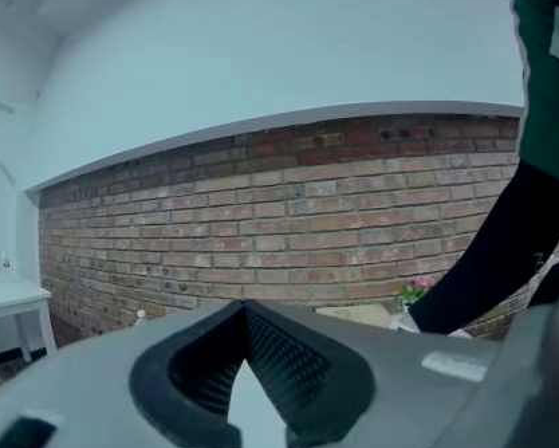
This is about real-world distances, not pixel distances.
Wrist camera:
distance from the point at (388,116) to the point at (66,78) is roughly 2.048 meters
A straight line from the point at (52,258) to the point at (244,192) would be 1.483 meters long.
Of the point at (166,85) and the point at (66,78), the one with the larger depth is the point at (66,78).
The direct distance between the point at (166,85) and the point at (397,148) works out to 0.925 meters.
